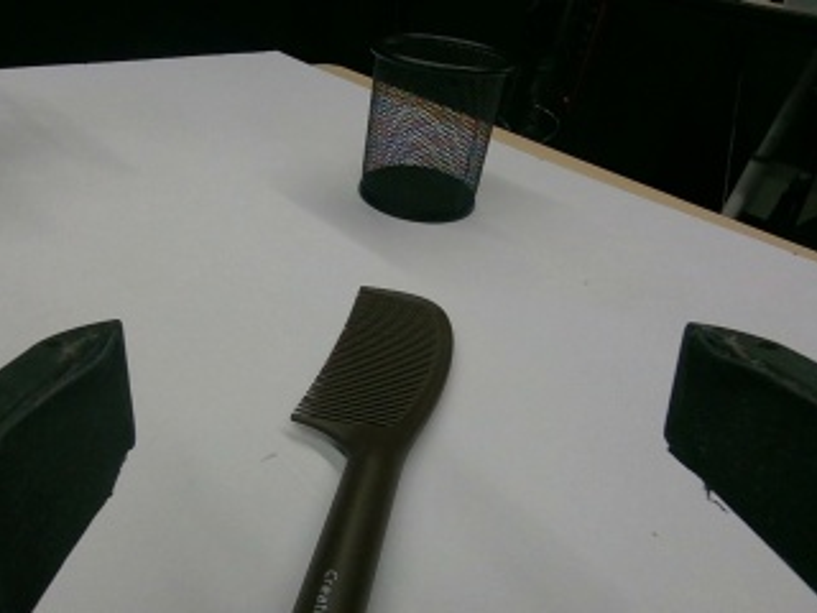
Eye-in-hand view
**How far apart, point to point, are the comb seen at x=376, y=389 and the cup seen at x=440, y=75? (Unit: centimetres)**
About 18.9 cm, straight-line.

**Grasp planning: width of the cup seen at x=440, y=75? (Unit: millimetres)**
Close to 76 mm.

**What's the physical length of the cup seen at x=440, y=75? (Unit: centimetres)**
I'd guess 12.1 cm.

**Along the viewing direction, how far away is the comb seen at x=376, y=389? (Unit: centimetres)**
22.5 cm from the camera.

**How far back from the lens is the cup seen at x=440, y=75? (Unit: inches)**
Roughly 12.3 in from the viewpoint.

